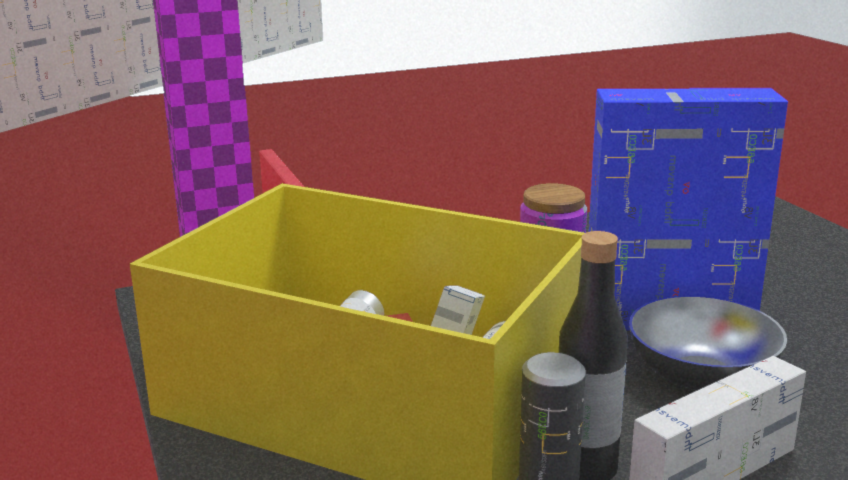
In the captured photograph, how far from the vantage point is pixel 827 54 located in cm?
604.2

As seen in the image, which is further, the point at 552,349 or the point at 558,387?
the point at 552,349

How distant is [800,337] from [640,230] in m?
0.233

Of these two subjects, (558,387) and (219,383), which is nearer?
(558,387)

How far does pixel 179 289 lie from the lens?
0.914 metres

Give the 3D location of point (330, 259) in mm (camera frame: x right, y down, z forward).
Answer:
(-111, 23, 1146)

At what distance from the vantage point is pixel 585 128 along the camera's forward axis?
455.8 cm

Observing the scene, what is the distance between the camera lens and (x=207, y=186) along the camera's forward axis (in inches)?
90.59

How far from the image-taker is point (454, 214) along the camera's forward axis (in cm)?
104.7

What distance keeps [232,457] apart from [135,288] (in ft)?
0.620

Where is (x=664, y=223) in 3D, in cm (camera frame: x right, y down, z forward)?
(27.4, -1.9, 110.2)

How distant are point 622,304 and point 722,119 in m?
0.243

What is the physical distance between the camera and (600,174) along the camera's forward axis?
1.082 meters

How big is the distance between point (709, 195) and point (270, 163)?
2.212m

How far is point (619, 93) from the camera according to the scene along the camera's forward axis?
1084 millimetres

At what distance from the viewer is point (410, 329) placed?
80.8 cm

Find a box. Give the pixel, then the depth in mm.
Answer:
(687, 190), 1086 mm

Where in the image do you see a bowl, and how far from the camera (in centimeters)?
(703,338), 110.6 centimeters

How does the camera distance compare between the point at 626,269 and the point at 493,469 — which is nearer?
the point at 493,469
